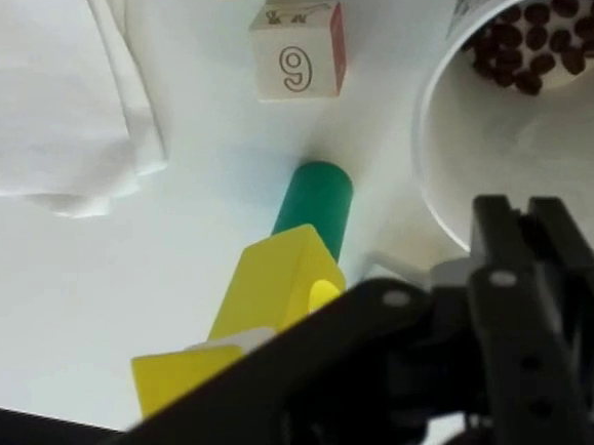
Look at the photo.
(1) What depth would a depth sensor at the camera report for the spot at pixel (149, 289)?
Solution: 39.1 cm
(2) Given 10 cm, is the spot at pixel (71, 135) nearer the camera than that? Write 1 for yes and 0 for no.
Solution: 0
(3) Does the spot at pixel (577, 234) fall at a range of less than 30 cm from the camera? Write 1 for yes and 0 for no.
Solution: 1
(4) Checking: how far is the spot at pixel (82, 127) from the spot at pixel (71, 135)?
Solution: 0.8 cm
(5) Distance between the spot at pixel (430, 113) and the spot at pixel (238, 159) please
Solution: 15.6 cm
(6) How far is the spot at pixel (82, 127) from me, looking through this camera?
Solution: 34.1 cm
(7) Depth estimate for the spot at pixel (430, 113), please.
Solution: 19.4 cm
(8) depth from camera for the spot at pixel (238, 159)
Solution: 33.8 cm
